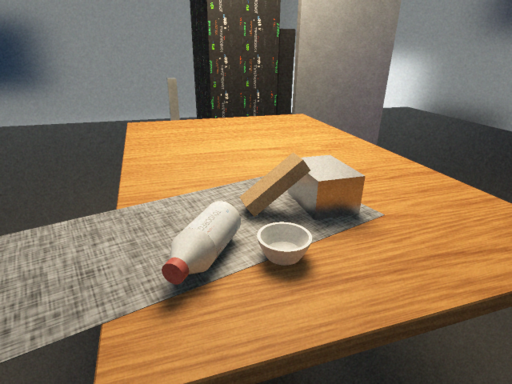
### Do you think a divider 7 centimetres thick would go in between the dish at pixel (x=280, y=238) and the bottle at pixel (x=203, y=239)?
No.

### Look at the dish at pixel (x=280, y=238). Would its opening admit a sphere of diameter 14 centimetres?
No.

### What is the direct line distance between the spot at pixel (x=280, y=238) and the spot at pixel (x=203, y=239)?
About 14 centimetres.

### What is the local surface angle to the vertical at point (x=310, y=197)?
About 0 degrees.

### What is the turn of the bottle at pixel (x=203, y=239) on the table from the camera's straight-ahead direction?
About 19 degrees.

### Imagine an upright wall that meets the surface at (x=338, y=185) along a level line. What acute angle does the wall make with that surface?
About 0 degrees.

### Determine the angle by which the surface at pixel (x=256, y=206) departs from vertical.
About 0 degrees.

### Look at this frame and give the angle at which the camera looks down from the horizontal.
About 24 degrees.

